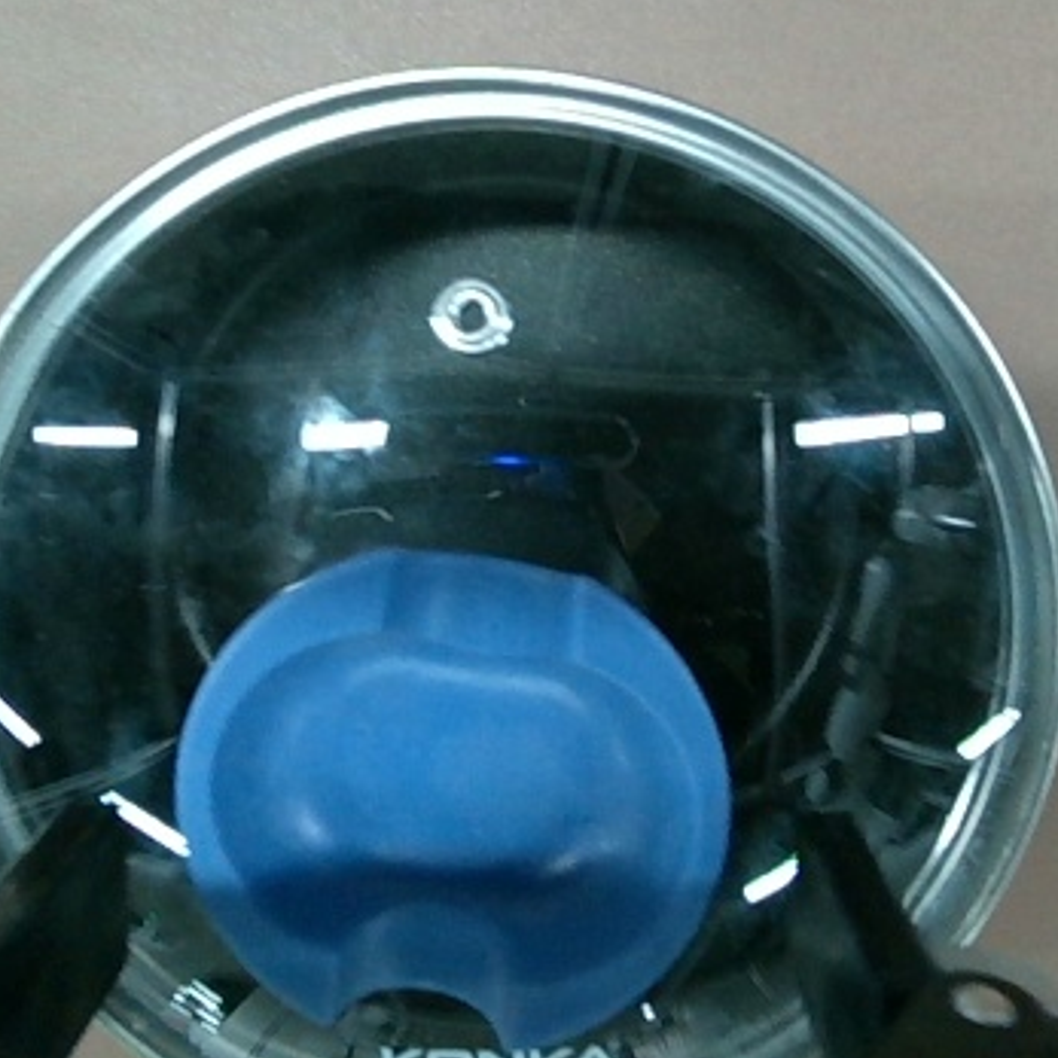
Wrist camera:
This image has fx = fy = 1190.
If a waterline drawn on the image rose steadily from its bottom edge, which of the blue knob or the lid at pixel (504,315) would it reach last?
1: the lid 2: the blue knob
1

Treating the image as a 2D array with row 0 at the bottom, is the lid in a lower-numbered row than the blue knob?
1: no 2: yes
1

